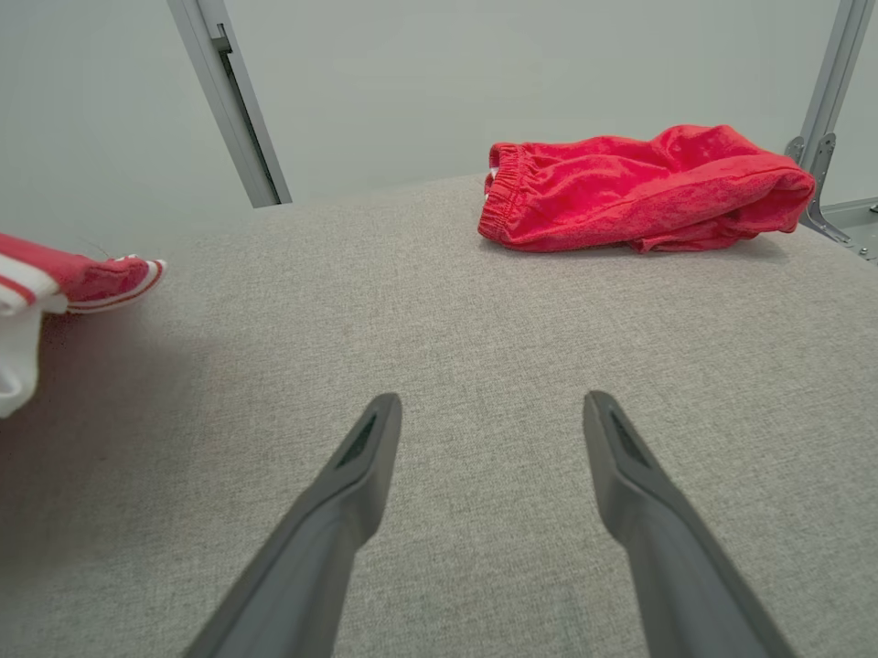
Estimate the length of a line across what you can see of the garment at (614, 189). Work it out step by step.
Real size ≈ 19.9 cm
Edges: (486, 194), (814, 183)
Size in the image = √((814 − 486)² + (194 − 183)²) = 328 px
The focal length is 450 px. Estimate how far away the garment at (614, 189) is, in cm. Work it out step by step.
Distance = focal length × real size / size in the image = 450 × 19.9 / 328 = 27.3 cm
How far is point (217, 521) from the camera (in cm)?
16.5
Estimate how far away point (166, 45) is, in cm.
58.1
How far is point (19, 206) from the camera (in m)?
0.638
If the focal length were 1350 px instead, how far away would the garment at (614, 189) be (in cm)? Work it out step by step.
Distance = focal length × real size / size in the image = 1350 × 19.9 / 328 = 81.9 cm
